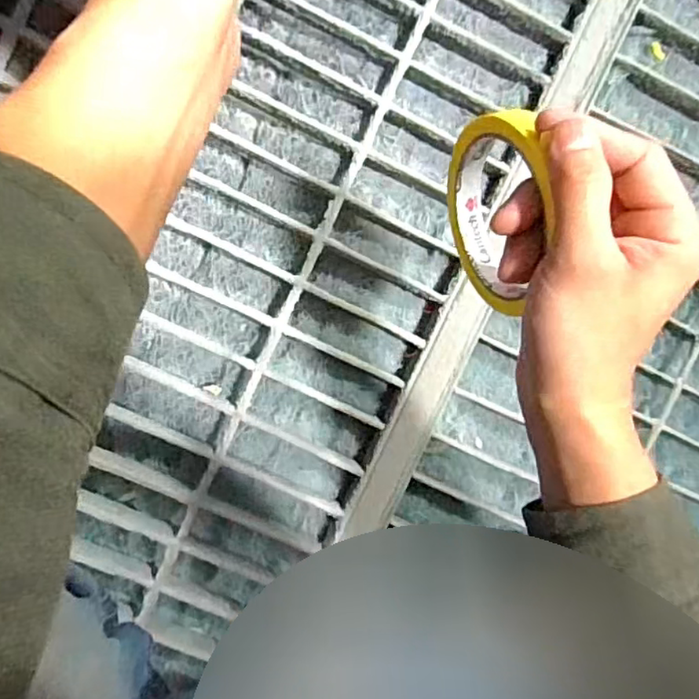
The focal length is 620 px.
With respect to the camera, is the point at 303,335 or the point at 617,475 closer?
the point at 617,475

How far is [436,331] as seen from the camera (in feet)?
1.68

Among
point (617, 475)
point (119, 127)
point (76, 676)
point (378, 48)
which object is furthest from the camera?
point (378, 48)

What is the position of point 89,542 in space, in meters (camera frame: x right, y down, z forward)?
(-0.219, 0.163, 0.518)

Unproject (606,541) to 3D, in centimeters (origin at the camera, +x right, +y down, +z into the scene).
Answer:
(11.0, 8.2, 26.4)

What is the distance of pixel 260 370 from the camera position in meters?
0.50

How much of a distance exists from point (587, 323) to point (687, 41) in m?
0.41

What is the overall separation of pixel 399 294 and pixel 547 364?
11.08 inches

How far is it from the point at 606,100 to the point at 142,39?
0.46 metres

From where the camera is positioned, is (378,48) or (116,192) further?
(378,48)

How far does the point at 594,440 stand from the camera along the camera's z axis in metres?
0.26

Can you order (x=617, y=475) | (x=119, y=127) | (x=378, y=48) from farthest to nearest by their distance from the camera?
1. (x=378, y=48)
2. (x=617, y=475)
3. (x=119, y=127)

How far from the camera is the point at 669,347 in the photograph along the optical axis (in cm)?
55.4

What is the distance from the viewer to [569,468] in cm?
26.7

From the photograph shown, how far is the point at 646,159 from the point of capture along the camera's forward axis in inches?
9.72

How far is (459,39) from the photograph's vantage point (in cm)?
51.4

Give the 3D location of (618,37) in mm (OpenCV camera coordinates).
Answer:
(215, -250, 504)

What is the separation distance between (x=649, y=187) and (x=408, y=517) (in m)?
0.37

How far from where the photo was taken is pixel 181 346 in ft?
1.75

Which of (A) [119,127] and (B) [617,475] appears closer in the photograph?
(A) [119,127]

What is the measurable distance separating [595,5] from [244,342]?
0.39m

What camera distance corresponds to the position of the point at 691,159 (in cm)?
52.9

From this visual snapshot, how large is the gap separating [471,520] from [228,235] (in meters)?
0.32
